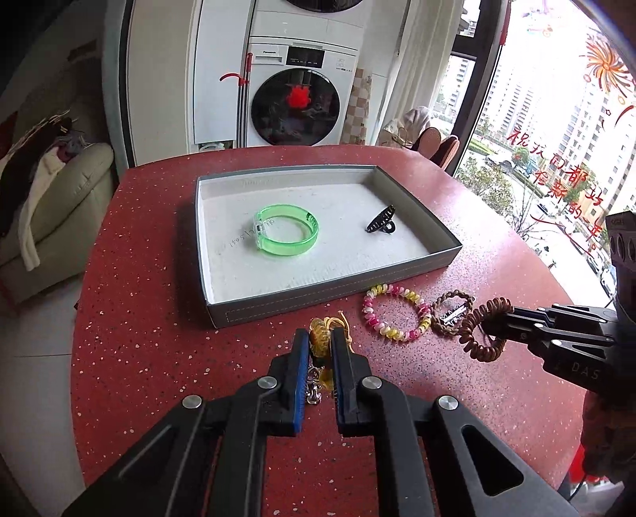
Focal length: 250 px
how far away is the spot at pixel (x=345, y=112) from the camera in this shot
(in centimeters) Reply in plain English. Around 122.2 cm.
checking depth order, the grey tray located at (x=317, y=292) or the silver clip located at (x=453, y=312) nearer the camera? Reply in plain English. the grey tray
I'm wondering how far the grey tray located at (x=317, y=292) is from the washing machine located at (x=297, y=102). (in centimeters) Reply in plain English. Straight line: 128.1 cm.
